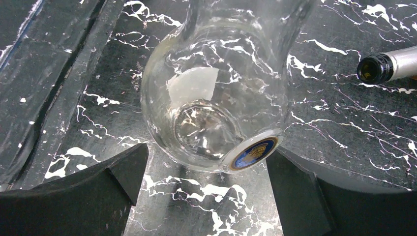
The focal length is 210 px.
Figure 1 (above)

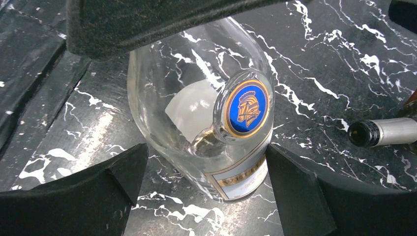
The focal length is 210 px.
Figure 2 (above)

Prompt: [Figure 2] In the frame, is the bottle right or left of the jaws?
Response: right

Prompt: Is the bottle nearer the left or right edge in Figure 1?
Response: right

